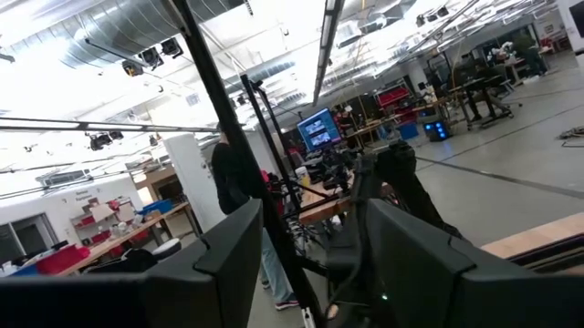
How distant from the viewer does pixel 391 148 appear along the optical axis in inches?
22.21

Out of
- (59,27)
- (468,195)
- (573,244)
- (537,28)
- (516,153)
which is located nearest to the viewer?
(573,244)

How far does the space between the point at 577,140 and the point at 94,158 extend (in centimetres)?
708.8

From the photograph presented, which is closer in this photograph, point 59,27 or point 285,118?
point 59,27

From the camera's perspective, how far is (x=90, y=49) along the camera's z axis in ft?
8.08

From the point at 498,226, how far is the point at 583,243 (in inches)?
82.53

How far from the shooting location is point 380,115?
578.6 centimetres

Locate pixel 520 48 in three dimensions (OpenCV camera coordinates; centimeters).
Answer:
(408.2, -199.8, 520.5)

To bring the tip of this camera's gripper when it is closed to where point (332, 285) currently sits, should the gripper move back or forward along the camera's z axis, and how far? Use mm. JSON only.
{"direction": "forward", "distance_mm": 335}

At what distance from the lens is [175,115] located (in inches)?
203.34

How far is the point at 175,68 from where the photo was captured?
4.17 metres

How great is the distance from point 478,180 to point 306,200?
8.006 feet

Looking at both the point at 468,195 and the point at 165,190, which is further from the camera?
the point at 165,190

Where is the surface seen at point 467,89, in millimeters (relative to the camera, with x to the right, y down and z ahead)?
(3289, -1330, 5461)

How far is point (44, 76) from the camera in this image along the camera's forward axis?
114.27 inches

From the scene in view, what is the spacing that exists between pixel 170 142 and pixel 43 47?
11.253 ft

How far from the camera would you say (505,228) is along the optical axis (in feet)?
7.78

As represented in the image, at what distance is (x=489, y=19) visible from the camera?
5.25 metres

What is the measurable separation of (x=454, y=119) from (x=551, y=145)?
7.423 feet

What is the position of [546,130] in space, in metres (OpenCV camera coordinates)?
(3.518, -0.419, 4.038)

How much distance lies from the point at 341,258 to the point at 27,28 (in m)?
2.69

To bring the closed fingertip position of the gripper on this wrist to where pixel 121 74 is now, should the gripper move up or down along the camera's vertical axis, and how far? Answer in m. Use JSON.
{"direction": "up", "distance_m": 1.109}

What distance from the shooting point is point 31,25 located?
2.02 meters

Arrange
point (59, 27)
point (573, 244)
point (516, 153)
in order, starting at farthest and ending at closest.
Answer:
point (516, 153), point (59, 27), point (573, 244)

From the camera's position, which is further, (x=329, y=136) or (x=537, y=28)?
(x=537, y=28)

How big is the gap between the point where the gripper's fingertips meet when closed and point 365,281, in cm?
33.9

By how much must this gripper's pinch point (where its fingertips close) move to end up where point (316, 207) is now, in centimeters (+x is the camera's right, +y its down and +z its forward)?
(16.6, 29.9, 193.9)
